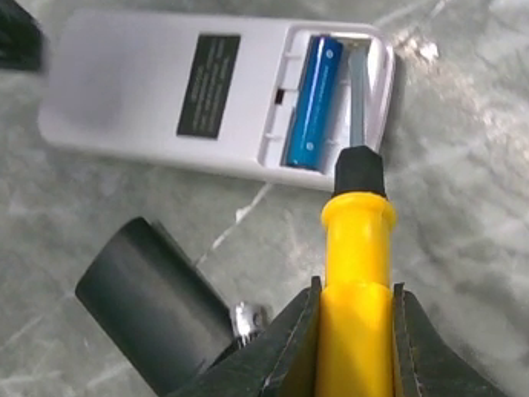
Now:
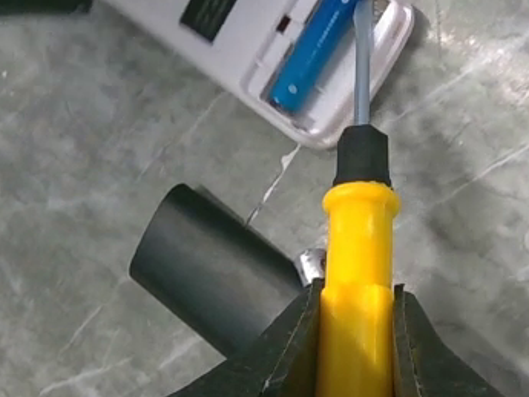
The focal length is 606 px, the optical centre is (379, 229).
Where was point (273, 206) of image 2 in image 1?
[220, 254]
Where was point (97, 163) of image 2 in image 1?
[64, 179]
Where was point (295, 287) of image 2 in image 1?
[226, 332]
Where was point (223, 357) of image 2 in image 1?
[148, 387]
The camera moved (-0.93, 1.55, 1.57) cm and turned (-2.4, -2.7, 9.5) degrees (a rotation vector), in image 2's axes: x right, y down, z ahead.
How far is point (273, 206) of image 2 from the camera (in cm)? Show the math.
In image 1: (220, 254)
Lens distortion: small
With the camera's turn undone = (220, 254) rotated by (2.4, 2.7, -9.5) degrees = (254, 252)
Parallax in y = 252 − 206 = 46 px
Pixels from centre = 252 − 229 = 23 px
Depth = (focal length × move down − pixels from centre × move ahead) ÷ parallax = (606 × 1.55 − 23 × 1.57) ÷ 46 = (939.3 − 36.11) ÷ 46 = 903.19 ÷ 46 = 19.6 cm
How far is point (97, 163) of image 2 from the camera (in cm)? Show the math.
In image 1: (64, 179)
Lens distortion: small
With the camera's turn undone = (64, 179) rotated by (2.4, 2.7, -9.5) degrees = (93, 204)
Parallax in y = 204 − 163 = 41 px
Pixels from centre = 204 − 229 = -25 px
Depth = (focal length × move down − pixels from centre × move ahead) ÷ parallax = (606 × 1.55 − (-25) × 1.57) ÷ 41 = (939.3 − (-39.25)) ÷ 41 = 978.55 ÷ 41 = 23.9 cm
